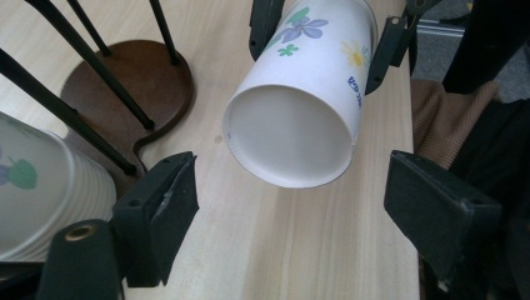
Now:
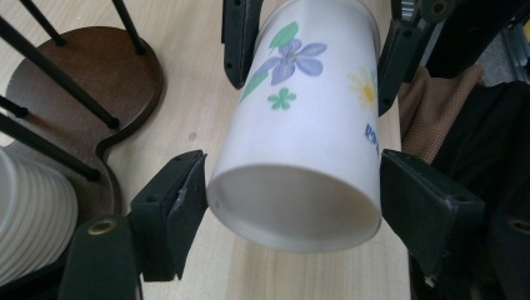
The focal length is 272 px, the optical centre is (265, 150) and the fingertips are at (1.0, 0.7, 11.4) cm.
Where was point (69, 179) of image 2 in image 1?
[109, 172]
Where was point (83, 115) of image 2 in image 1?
[123, 117]
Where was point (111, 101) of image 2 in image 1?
[148, 105]
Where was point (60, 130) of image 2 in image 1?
[103, 129]
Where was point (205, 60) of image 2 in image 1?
[232, 71]
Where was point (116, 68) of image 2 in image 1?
[153, 76]
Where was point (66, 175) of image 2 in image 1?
[108, 169]
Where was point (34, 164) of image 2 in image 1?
[84, 156]
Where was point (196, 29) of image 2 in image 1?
[225, 43]
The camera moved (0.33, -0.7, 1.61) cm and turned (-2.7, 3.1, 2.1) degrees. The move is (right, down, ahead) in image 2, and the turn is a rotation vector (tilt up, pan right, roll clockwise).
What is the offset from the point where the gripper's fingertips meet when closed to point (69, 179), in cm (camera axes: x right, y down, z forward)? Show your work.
In image 1: (109, 172)
Lens distortion: small
With the camera's turn undone = (109, 172) rotated by (2.7, -3.1, -2.1) degrees = (90, 166)
Parallax in x = 90 − 69 = 21 px
Pixels from centre = 90 − 265 = -175 px
Depth = (focal length × move right − pixels from centre × move ahead) / parallax = (272 × 0.33 − (-175) × 1.61) / 21 = (89.76 − (-281.75)) / 21 = 371.51 / 21 = 17.7 cm
Right of the camera = (x − centre x) × depth / focal length = (69 − 265) × 17.7 / 272 = -12.8 cm
Down from the camera = (y − centre y) × depth / focal length = (179 − 150) × 17.7 / 272 = 1.9 cm
From the fingertips = (right, down, depth) − fingertips = (-12.8, 1.9, 17.7) − (1.0, 0.7, 11.4) = (-13.8, 1.2, 6.3) cm
Between the fingers? no
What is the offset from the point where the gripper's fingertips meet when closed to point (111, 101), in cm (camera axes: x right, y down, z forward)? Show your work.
In image 1: (148, 105)
Lens distortion: small
With the camera's turn undone = (148, 105) rotated by (2.7, -3.1, -2.1) degrees = (127, 95)
Parallax in x = 127 − 111 = 16 px
Pixels from centre = 127 − 265 = -138 px
Depth = (focal length × move right − pixels from centre × move ahead) / parallax = (272 × 0.33 − (-138) × 1.61) / 16 = (89.76 − (-222.18)) / 16 = 311.94 / 16 = 19.5 cm
Right of the camera = (x − centre x) × depth / focal length = (111 − 265) × 19.5 / 272 = -11.0 cm
Down from the camera = (y − centre y) × depth / focal length = (101 − 150) × 19.5 / 272 = -3.5 cm
From the fingertips = (right, down, depth) − fingertips = (-11.0, -3.5, 19.5) − (1.0, 0.7, 11.4) = (-12.0, -4.2, 8.1) cm
Between the fingers? no
